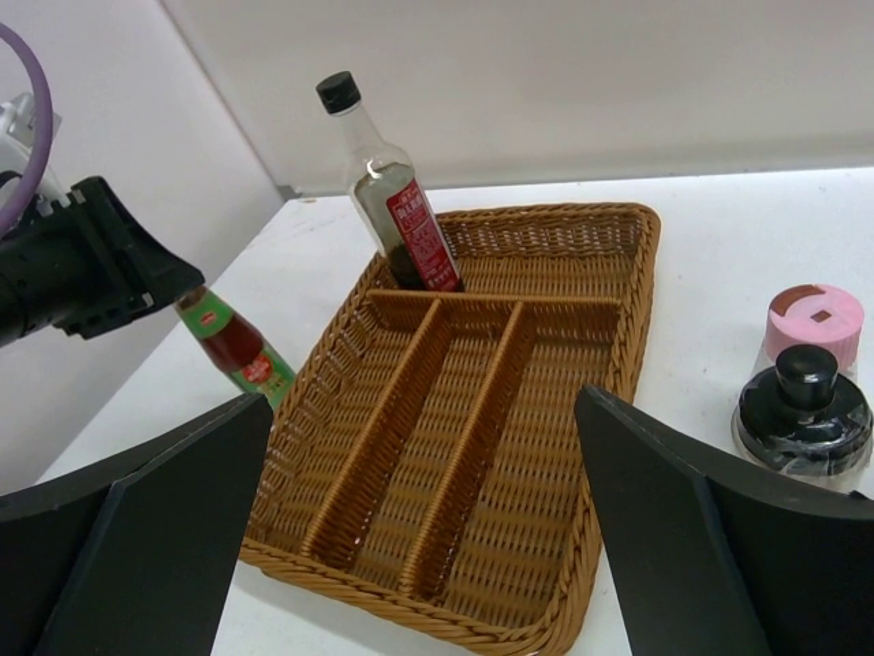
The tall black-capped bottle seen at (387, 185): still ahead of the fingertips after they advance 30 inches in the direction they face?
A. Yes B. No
B. No
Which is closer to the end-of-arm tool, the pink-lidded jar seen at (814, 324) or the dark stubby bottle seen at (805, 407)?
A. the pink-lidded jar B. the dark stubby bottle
B. the dark stubby bottle
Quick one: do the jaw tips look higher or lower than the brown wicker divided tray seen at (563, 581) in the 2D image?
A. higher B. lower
A. higher
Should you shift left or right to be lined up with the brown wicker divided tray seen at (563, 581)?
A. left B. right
B. right
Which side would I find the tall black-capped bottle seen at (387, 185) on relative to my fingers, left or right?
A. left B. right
A. left
